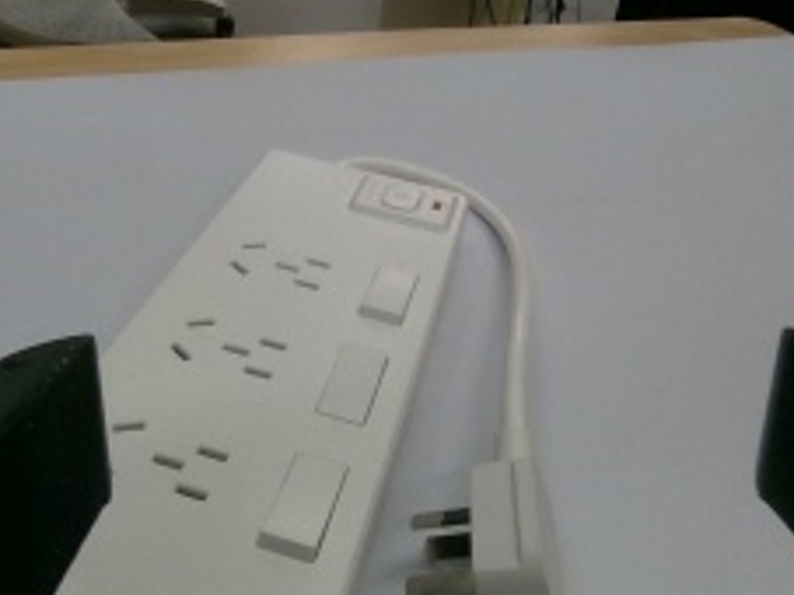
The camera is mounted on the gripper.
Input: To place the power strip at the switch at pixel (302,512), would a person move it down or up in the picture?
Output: down
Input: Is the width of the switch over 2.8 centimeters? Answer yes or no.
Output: no
